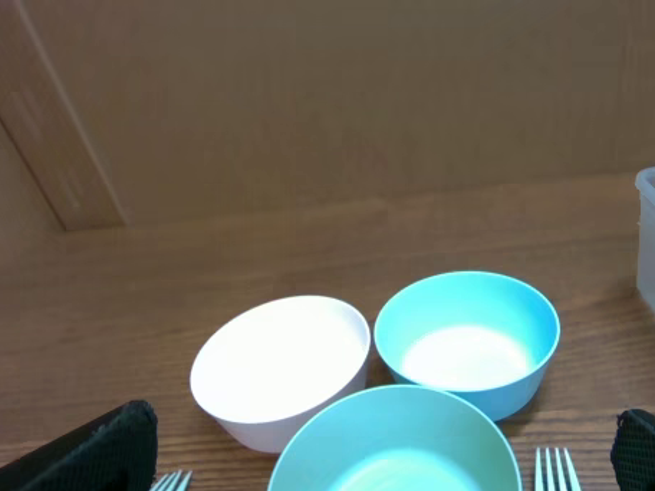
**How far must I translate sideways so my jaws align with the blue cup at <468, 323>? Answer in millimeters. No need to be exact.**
63 millimeters to the right

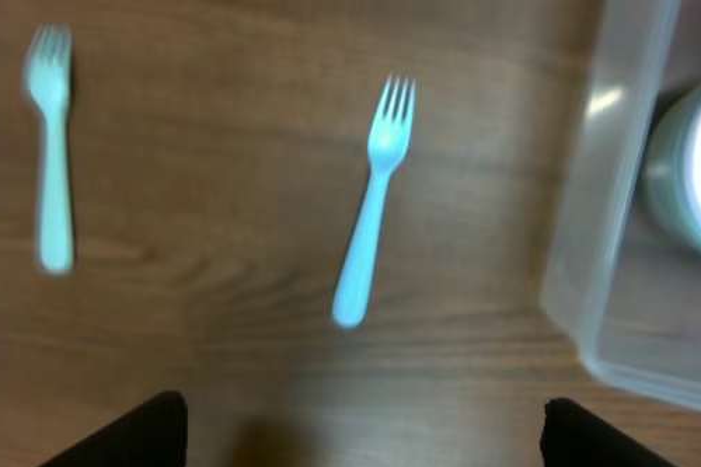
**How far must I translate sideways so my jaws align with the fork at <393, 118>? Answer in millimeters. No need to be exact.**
16 millimeters to the right

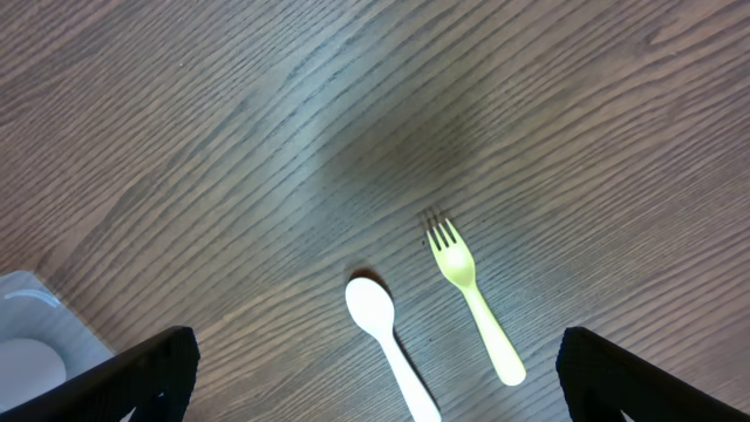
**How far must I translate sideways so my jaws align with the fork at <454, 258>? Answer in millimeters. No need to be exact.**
60 millimeters to the right

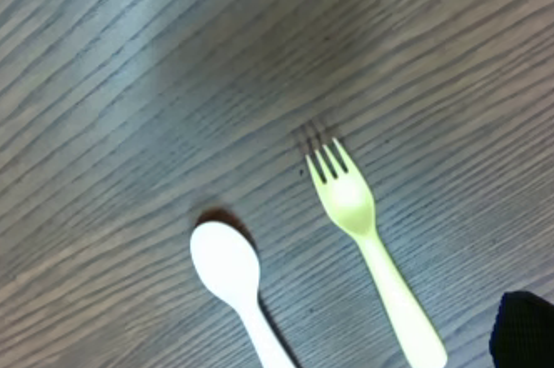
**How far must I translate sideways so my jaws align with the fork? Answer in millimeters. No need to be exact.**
60 millimeters to the right

